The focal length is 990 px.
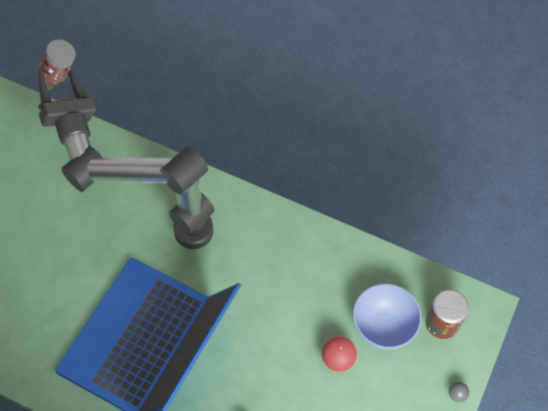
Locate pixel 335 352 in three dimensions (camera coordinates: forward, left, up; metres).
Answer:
(2.041, -0.126, -0.303)

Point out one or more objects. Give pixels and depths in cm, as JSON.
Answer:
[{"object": "can", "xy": [446, 314], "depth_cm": 204.0}, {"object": "bottle", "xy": [56, 62], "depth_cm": 206.6}]

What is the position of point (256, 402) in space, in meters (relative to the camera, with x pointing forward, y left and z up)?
(2.057, 0.036, -0.410)

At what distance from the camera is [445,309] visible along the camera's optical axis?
204.5 cm

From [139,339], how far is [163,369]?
86mm

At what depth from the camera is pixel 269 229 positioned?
2239mm

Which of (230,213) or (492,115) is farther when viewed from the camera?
(492,115)

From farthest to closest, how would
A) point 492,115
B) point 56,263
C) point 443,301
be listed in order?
1. point 492,115
2. point 56,263
3. point 443,301

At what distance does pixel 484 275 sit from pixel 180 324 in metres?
1.187

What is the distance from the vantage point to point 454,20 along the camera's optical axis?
339.4cm

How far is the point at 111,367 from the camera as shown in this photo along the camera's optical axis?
2.069 metres

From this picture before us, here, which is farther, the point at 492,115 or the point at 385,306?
the point at 492,115

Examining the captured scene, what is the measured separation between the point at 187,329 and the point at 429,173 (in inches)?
49.74

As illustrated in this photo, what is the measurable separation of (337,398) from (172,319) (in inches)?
15.28

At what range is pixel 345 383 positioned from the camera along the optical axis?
208.1cm

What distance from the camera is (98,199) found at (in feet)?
7.419

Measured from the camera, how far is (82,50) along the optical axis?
10.810ft

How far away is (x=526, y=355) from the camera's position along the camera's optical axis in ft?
9.360
